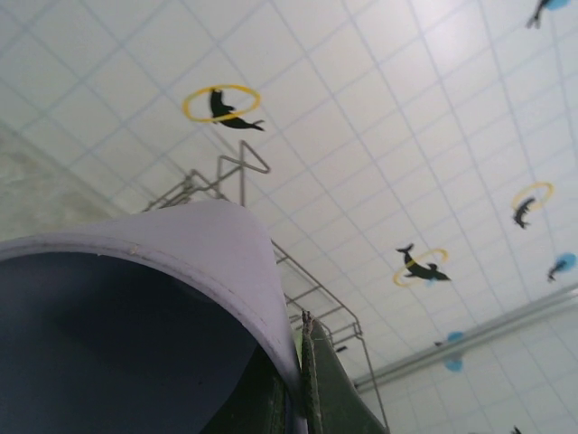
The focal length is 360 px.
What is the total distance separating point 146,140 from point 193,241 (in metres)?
0.49

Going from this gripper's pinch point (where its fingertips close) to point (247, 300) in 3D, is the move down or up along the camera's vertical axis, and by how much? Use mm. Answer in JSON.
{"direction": "up", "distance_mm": 17}

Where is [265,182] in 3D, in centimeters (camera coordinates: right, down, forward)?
(-3.8, -6.0, 58.9)

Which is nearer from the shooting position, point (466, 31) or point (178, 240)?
point (178, 240)

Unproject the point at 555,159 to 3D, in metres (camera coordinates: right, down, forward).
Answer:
(0.478, -0.105, 0.624)

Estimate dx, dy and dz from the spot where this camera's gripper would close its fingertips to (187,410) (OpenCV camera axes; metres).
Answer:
(-0.038, 0.037, 0.033)

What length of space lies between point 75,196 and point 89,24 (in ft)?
0.74

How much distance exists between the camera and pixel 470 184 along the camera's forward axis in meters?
0.64

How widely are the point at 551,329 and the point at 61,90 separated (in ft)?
3.68

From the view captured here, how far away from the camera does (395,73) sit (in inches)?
19.61

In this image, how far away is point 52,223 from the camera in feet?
1.47

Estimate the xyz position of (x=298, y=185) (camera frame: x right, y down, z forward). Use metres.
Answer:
(0.018, -0.056, 0.600)

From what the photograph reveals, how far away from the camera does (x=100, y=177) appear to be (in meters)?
0.55

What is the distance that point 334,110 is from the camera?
523mm

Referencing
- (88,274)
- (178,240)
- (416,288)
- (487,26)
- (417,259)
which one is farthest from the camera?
(416,288)

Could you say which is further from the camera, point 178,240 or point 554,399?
point 554,399

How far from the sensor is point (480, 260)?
77.5cm

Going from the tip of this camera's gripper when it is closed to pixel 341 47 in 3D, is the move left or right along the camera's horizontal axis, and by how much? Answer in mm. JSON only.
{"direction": "right", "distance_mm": 70}

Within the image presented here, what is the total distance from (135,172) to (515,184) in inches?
26.32

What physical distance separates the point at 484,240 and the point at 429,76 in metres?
0.40

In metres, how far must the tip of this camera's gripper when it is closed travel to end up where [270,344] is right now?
0.03

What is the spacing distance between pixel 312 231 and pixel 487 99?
0.35 meters

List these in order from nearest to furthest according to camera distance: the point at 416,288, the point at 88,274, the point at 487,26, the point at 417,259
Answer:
1. the point at 88,274
2. the point at 487,26
3. the point at 417,259
4. the point at 416,288

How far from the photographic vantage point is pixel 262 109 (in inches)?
20.11

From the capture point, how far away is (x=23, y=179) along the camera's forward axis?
0.44 metres

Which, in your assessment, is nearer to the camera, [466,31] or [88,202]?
[466,31]

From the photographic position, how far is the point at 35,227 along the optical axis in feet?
1.39
